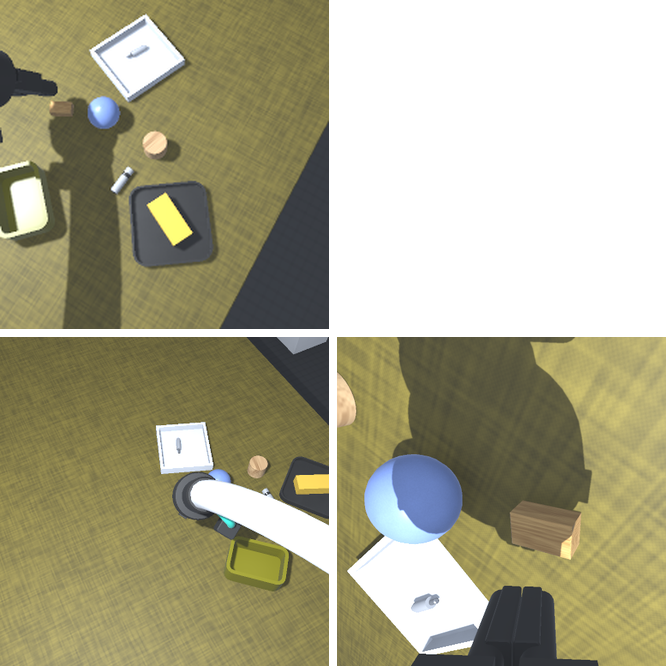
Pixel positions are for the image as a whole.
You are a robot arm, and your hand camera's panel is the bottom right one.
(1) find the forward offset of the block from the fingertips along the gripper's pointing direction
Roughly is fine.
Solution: Estimated 3 centimetres.
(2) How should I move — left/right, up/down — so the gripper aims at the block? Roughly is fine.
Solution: The move is 1 centimetre right and 3 centimetres up.
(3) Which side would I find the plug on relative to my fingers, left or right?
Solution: Left!
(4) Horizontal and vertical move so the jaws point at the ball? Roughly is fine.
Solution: Jog 6 centimetres left and 5 centimetres up.
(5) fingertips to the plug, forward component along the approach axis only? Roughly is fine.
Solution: The plug: 12 centimetres.
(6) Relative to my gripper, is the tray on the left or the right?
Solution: Left, that's it.
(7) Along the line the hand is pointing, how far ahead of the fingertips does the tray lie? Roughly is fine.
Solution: Around 13 centimetres forward.
